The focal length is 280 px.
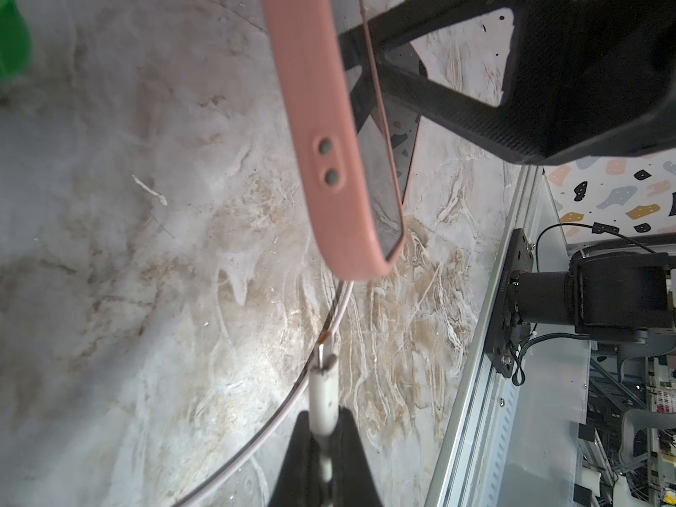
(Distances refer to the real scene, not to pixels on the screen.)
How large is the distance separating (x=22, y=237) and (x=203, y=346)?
0.08 metres

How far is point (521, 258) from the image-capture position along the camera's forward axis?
16.59 inches

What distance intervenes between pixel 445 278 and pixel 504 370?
0.526 ft

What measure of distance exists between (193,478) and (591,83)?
204 millimetres

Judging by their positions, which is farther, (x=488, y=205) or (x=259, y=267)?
(x=488, y=205)

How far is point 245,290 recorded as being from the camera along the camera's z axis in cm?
15.3

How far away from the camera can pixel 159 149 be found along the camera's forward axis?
0.13 m

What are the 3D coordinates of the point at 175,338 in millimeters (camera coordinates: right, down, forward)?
(-76, 37, 129)

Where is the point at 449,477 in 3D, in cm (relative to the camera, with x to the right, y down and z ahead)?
(10.8, 20.4, 27.5)

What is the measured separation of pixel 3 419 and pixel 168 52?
0.16 m

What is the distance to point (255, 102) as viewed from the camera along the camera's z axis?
6.60 inches

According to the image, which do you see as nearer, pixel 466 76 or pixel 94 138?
pixel 94 138

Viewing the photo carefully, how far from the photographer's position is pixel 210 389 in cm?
13.7

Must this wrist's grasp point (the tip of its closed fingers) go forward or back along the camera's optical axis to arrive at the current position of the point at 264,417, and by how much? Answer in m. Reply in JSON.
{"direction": "forward", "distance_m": 0.061}

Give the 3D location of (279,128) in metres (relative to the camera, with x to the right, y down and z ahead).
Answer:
(-0.036, -0.072, 0.177)

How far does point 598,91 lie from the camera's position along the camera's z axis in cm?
7.8

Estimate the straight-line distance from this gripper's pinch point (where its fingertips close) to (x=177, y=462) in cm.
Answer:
8.4

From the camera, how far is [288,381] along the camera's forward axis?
0.546 feet

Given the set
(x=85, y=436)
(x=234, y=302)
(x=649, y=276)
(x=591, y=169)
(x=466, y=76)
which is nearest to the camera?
(x=85, y=436)

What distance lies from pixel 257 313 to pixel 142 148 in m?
0.09

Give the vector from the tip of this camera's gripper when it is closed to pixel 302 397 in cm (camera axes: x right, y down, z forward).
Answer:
(-1.8, 2.9, 7.8)

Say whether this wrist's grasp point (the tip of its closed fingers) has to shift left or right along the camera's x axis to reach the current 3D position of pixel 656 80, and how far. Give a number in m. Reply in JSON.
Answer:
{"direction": "right", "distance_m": 0.064}

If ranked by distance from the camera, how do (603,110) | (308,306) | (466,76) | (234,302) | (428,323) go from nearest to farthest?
1. (603,110)
2. (234,302)
3. (308,306)
4. (428,323)
5. (466,76)

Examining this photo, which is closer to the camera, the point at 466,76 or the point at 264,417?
the point at 264,417

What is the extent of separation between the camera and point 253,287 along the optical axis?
0.16m

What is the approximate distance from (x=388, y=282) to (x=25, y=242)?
0.21m

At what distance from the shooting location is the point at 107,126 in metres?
0.12
